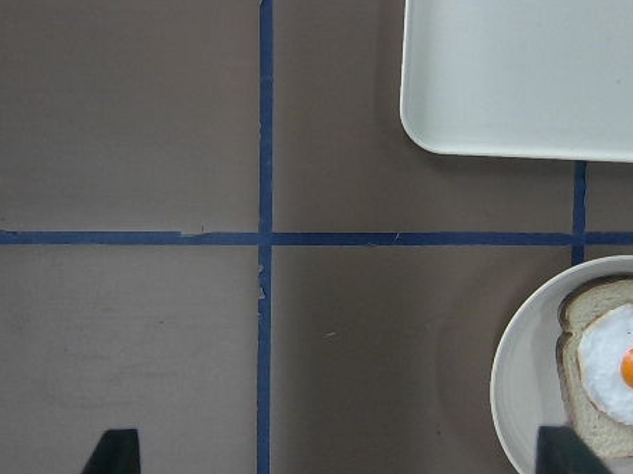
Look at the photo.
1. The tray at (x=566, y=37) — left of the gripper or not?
no
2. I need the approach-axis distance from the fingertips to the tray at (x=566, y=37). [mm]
347 mm
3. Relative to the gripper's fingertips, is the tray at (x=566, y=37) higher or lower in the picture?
higher
